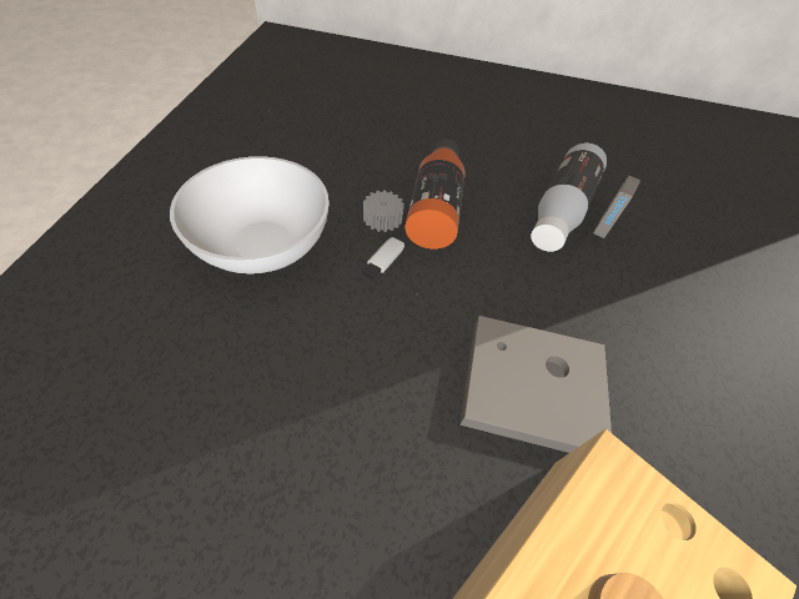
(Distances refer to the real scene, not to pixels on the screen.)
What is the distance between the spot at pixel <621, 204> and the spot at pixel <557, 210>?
6 centimeters.

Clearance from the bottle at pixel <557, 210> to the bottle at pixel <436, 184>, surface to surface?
7 centimeters.

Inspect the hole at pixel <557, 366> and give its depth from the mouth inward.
1 centimeter.

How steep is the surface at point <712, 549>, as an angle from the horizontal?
0°.

